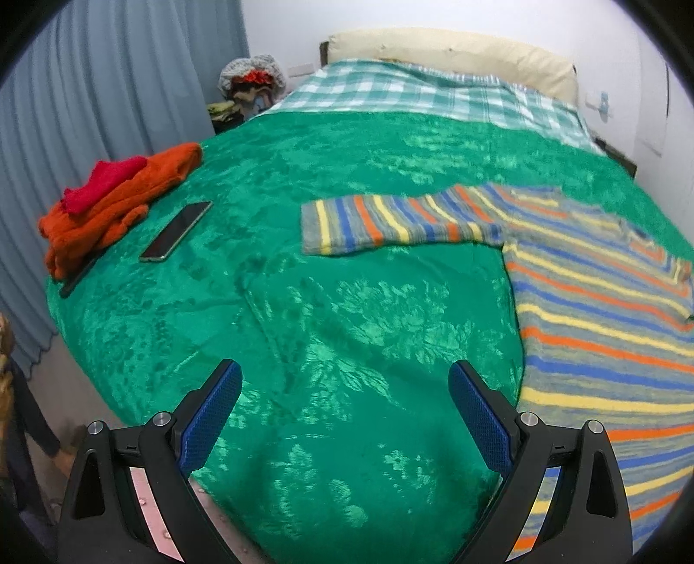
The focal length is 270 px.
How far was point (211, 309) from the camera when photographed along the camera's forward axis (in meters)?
0.235

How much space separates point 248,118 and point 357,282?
2087mm

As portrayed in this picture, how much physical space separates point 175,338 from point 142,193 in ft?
1.528

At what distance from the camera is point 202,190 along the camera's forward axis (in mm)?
481

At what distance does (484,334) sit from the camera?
187 mm

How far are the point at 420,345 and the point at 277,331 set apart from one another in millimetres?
112

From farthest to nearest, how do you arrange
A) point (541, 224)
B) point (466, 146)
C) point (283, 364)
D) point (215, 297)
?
point (466, 146) → point (541, 224) → point (215, 297) → point (283, 364)

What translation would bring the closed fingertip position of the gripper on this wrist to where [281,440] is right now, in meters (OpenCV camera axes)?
(-0.038, 0.060, 0.013)

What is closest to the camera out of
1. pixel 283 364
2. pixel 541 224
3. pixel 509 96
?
pixel 283 364

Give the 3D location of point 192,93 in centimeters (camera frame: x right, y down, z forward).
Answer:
(-98.4, -127.7, 119.7)

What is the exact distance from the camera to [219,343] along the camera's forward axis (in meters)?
0.204

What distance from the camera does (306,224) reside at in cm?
30.9

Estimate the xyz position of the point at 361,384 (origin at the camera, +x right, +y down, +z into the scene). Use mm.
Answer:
(13, 65, 172)

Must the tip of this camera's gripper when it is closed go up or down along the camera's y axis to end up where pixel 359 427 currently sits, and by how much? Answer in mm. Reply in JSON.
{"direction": "down", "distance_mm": 52}

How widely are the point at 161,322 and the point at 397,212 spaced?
29.6 cm

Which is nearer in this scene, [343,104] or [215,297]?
[215,297]

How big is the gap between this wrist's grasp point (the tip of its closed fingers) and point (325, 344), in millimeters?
69

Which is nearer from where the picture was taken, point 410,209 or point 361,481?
point 361,481

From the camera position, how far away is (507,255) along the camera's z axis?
0.780 ft

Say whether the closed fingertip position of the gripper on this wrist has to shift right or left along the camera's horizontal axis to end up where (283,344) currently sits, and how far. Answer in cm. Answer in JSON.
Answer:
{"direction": "left", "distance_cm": 4.5}

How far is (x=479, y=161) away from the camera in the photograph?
439 millimetres

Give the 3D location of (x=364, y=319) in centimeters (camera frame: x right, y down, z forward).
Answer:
(1.7, 2.6, 21.1)

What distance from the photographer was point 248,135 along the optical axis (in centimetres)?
82.1

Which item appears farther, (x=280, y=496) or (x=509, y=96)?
(x=509, y=96)

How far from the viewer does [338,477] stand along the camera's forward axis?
12.7cm

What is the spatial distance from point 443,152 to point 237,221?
42.2 cm

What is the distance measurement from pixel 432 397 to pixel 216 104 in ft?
7.152
